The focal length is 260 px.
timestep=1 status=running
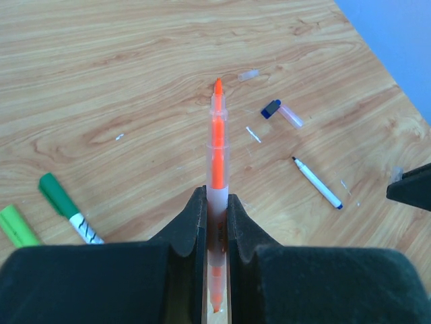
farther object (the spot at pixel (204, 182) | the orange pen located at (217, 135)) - the spot at pixel (204, 182)
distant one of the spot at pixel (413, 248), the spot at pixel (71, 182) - the spot at pixel (413, 248)
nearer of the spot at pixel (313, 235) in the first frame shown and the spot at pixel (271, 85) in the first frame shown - the spot at pixel (313, 235) in the first frame shown
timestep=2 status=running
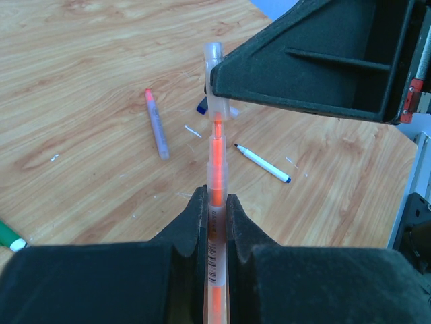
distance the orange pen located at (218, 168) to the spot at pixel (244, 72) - 0.044 m
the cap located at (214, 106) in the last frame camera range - 0.116 m
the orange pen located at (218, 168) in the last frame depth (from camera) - 0.124 m
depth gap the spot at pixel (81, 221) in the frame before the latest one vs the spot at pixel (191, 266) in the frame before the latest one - 0.140 m
